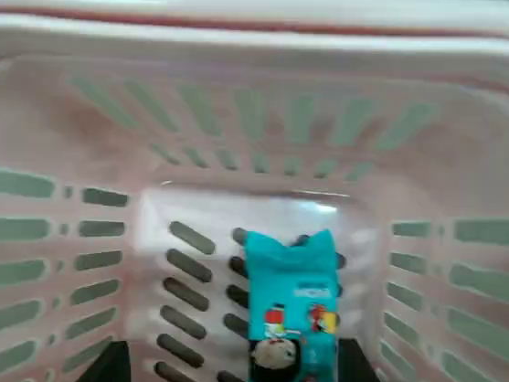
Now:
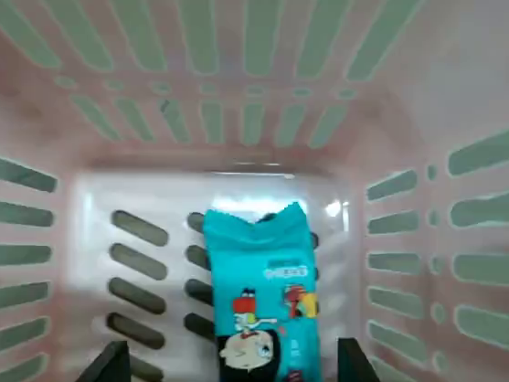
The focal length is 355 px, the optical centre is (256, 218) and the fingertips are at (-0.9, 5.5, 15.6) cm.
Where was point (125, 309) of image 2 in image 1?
[175, 303]
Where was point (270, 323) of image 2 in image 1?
[294, 334]
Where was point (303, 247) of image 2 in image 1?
[329, 272]
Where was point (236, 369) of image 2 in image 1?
[263, 368]
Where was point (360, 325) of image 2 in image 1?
[373, 340]
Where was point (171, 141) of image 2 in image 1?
[224, 169]
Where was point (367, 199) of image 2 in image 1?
[391, 233]
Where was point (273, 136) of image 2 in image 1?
[311, 173]
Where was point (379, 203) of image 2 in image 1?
[399, 239]
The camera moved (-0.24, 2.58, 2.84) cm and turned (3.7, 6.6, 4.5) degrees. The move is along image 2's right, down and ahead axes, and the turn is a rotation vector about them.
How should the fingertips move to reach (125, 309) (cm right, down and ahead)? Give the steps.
In image 1: (175, 303)
Lens distortion: small
With the camera's turn undone = (175, 303) rotated by (-3.7, -6.6, -4.5) degrees = (137, 339)
Shift in y = 339 - 309 = 30 px
Pixels from centre = 339 - 218 = 121 px
Depth = (focal length · move down - pixels from centre · move ahead) / shift = (355 · 2.58 - 121 · 2.84) / 30 = (915.9 - 343.64) / 30 = 572.26 / 30 = 19.1 cm
Right of the camera = (x - centre x) · depth / focal length = (125 - 256) · 19.1 / 355 = -7.0 cm
Down from the camera = (y - centre y) · depth / focal length = (309 - 218) · 19.1 / 355 = 4.9 cm
Offset = (right, down, depth) - fingertips = (-7.0, 4.9, 19.1) - (-0.9, 5.5, 15.6) = (-6.1, -0.6, 3.5) cm
Would the fingertips close on that exact spot? no
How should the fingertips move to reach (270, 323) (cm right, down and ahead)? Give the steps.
In image 1: (294, 334)
Lens distortion: small
With the camera's turn undone = (294, 334) rotated by (-3.7, -6.6, -4.5) degrees = (263, 357)
Shift in y = 357 - 323 = 34 px
Pixels from centre = 357 - 218 = 139 px
Depth = (focal length · move down - pixels from centre · move ahead) / shift = (355 · 2.58 - 139 · 2.84) / 34 = (915.9 - 394.76) / 34 = 521.14 / 34 = 15.3 cm
Right of the camera = (x - centre x) · depth / focal length = (270 - 256) · 15.3 / 355 = 0.6 cm
Down from the camera = (y - centre y) · depth / focal length = (323 - 218) · 15.3 / 355 = 4.5 cm
Offset = (right, down, depth) - fingertips = (0.6, 4.5, 15.3) - (-0.9, 5.5, 15.6) = (1.5, -1.0, -0.3) cm
Would the fingertips close on that exact spot? yes
